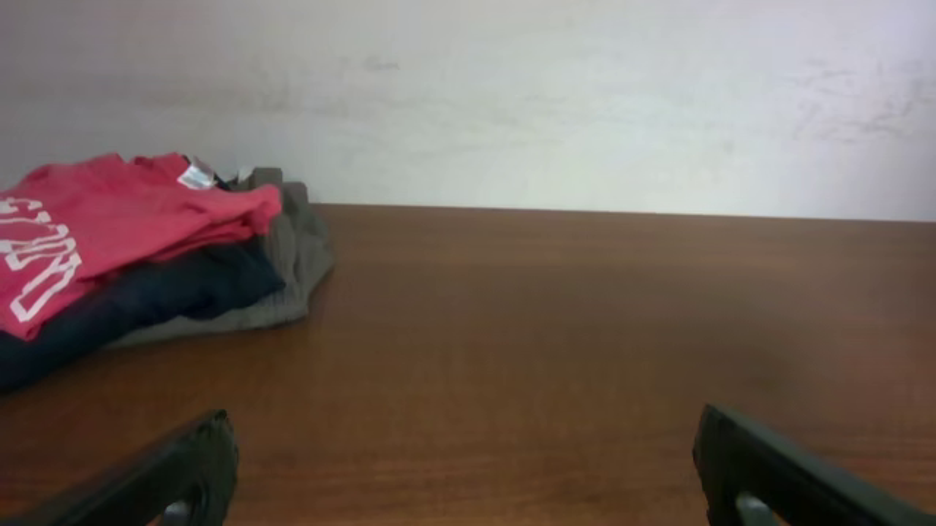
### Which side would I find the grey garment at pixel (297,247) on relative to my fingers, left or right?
left

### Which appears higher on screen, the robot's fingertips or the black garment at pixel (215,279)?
the black garment at pixel (215,279)

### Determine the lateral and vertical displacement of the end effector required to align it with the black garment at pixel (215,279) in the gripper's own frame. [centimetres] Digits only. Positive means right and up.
[-18.7, -9.2]

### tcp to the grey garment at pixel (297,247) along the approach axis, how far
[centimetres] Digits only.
33.9

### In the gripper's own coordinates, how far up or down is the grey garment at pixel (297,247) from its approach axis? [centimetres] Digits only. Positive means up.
-11.1

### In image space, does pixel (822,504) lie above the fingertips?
no

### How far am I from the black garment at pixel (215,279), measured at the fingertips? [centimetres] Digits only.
31.6

